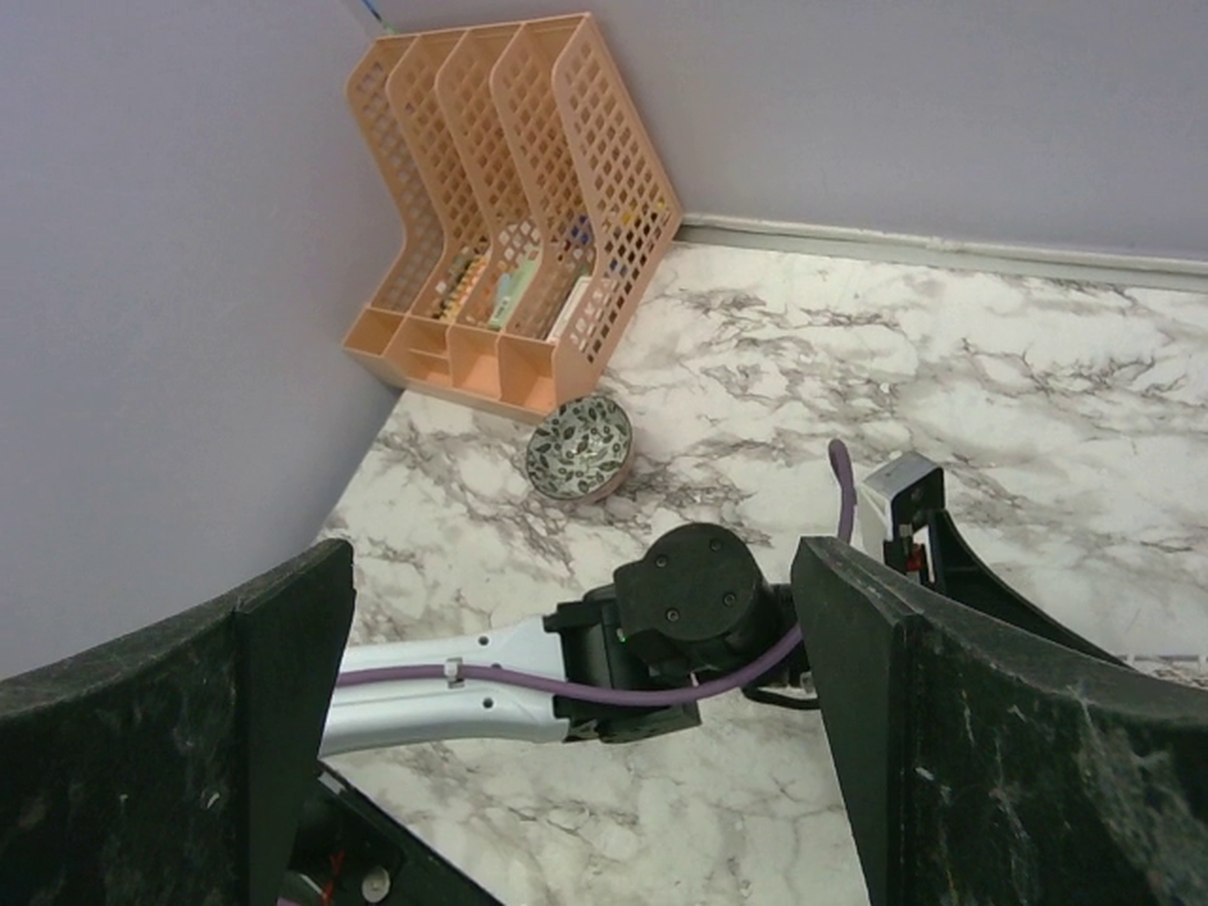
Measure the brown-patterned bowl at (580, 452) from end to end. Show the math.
Actual span ≈ 11.1 cm
Edges: (527, 449), (633, 449)
Span in pixels = 633 - 527 = 106 px
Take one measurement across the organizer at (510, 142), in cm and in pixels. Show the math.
Actual span ≈ 36.6 cm
Edges: (401, 214), (680, 218)
Span in pixels = sqrt((680 - 401)^2 + (218 - 214)^2) = 279 px
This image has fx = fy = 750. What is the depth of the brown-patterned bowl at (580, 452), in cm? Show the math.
Distance from the camera = focal length * actual span / span in pixels = 750 * 11.1 / 106 = 78.5 cm
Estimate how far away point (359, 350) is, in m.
0.932
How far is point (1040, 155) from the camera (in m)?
0.615
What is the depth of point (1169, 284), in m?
0.631
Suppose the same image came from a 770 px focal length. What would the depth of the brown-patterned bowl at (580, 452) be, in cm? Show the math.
Distance from the camera = focal length * actual span / span in pixels = 770 * 11.1 / 106 = 80.6 cm
